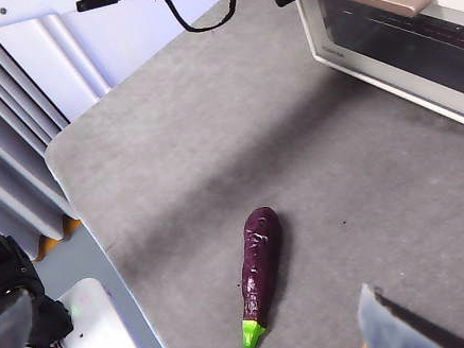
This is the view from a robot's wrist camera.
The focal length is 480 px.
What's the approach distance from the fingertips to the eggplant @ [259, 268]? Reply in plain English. Estimated 366 mm.
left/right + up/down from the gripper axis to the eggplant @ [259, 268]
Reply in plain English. Go 64 mm right and 181 mm down.
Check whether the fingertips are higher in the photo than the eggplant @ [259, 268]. No.
